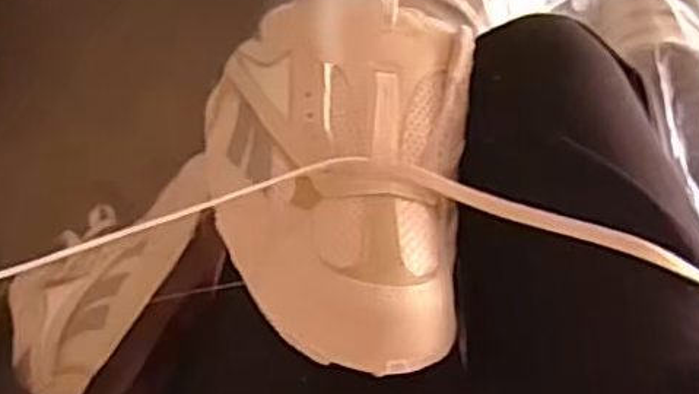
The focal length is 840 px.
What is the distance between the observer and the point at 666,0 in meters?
0.617

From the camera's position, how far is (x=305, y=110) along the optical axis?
39.7 cm

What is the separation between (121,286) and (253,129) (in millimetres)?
198

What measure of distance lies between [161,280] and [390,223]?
23.2cm

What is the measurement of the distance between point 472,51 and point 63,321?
0.335 m

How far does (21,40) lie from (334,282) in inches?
17.74

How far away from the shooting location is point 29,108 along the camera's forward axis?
2.300 ft

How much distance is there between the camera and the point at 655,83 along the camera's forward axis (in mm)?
600

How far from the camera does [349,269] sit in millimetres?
350

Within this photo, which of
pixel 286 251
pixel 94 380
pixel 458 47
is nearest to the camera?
pixel 286 251

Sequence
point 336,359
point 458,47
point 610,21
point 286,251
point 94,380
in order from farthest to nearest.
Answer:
point 610,21 → point 94,380 → point 458,47 → point 286,251 → point 336,359

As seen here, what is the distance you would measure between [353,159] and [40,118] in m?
0.419

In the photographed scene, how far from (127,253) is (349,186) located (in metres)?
0.251

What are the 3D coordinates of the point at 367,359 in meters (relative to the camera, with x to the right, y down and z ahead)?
(0.007, 0.065, 0.339)

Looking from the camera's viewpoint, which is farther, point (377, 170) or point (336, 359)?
point (377, 170)

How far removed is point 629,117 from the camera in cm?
43.1

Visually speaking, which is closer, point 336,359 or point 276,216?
point 336,359

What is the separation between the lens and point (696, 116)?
63.7 cm

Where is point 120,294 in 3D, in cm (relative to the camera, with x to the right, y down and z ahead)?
(-15.2, 6.4, 55.6)

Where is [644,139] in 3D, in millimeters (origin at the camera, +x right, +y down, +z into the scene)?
(151, -30, 430)

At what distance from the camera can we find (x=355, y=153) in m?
0.390

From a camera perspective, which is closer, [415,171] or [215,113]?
[415,171]

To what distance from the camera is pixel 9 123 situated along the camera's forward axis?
699 mm
